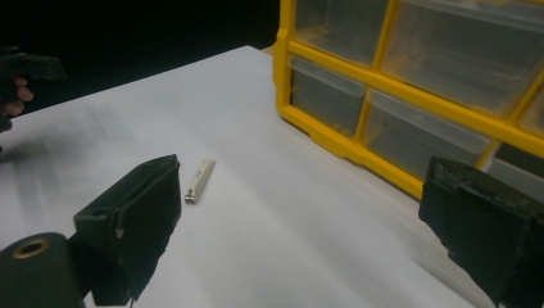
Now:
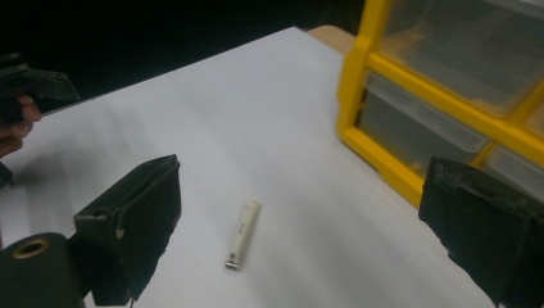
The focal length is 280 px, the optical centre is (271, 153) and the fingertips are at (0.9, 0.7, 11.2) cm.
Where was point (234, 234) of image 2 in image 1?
[192, 176]
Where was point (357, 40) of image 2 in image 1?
[278, 32]
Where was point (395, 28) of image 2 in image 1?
[306, 23]
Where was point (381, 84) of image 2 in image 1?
[301, 62]
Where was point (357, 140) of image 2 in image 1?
[292, 113]
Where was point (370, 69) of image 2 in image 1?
[292, 53]
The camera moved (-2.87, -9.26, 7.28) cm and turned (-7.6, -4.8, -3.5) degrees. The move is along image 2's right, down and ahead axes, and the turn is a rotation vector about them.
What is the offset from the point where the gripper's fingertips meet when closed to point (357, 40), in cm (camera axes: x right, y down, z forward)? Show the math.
Same point in image 1: (278, 32)
Lens distortion: small
Without the rotation = (278, 32) rotated by (7.6, 4.8, 3.5) degrees = (312, -15)
Shift in y = -15 - 40 = -55 px
Pixels from centre = -15 - 153 = -168 px
Depth = (focal length * move down - pixels from centre * move ahead) / shift = (280 * (-9.26) - (-168) * 7.28) / (-55) = (-2592.8 - (-1223.04)) / (-55) = -1369.76 / (-55) = 24.9 cm
Right of the camera = (x - centre x) * depth / focal length = (357 - 271) * 24.9 / 280 = 7.6 cm
Down from the camera = (y - centre y) * depth / focal length = (40 - 153) * 24.9 / 280 = -10.0 cm
From the fingertips = (right, down, depth) - fingertips = (7.6, -10.0, 24.9) - (0.9, 0.7, 11.2) = (6.7, -10.7, 13.7) cm
Between the fingers? no
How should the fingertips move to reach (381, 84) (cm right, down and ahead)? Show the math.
Same point in image 1: (301, 62)
Lens distortion: small
Without the rotation = (301, 62) rotated by (7.6, 4.8, 3.5) degrees = (334, 20)
Shift in y = 20 - 84 = -64 px
Pixels from centre = 20 - 153 = -133 px
Depth = (focal length * move down - pixels from centre * move ahead) / shift = (280 * (-9.26) - (-133) * 7.28) / (-64) = (-2592.8 - (-968.24)) / (-64) = -1624.56 / (-64) = 25.4 cm
Right of the camera = (x - centre x) * depth / focal length = (381 - 271) * 25.4 / 280 = 10.0 cm
Down from the camera = (y - centre y) * depth / focal length = (84 - 153) * 25.4 / 280 = -6.3 cm
From the fingertips = (right, down, depth) - fingertips = (10.0, -6.3, 25.4) - (0.9, 0.7, 11.2) = (9.1, -7.0, 14.2) cm
Between the fingers? no
